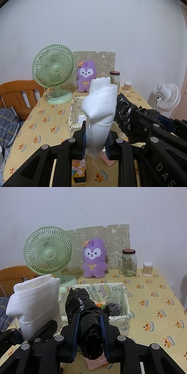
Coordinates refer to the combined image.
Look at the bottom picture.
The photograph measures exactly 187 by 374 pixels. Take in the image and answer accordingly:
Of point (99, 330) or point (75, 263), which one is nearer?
point (99, 330)

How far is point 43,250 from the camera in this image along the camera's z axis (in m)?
0.404

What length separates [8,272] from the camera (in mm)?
792

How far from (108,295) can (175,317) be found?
25.4cm

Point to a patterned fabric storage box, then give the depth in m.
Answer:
[124,298], 0.292 m

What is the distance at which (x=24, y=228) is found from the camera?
2.060 ft

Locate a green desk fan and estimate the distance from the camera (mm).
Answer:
(49, 253), 406 mm

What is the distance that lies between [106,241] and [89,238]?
0.341 ft

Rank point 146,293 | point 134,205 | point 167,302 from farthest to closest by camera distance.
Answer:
point 134,205
point 146,293
point 167,302

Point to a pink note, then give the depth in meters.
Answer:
(96, 362), 0.213 meters

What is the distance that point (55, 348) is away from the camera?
61 millimetres

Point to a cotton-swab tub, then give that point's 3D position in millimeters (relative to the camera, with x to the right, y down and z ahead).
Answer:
[148,269], at (294, -64, 552)

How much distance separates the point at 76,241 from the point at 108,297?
0.437 meters

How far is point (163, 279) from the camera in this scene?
20.42 inches

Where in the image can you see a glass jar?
[129,262]

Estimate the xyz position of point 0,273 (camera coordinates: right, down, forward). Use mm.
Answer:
(-902, -91, 811)

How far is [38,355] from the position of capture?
0.057 meters

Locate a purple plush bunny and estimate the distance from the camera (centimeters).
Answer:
[95, 259], 58.9 centimeters

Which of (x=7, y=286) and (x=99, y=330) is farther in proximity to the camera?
(x=7, y=286)

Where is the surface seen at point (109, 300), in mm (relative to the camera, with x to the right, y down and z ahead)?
(55, 68, 378)

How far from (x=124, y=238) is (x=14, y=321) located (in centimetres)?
71.4

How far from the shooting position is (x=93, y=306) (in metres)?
0.135

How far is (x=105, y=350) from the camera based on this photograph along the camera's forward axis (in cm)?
7.0
